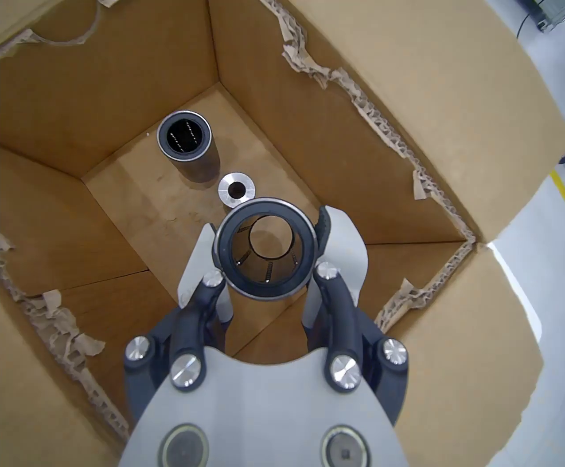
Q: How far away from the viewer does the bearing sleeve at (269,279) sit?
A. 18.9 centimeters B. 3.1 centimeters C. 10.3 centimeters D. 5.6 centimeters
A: C
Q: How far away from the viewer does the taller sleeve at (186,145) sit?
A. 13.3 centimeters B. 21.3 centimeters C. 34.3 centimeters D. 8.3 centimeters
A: B
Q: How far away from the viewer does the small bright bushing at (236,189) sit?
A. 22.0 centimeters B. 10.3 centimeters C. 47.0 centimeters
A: A
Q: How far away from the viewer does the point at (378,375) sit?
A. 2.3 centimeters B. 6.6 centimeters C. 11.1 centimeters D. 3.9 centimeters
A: B
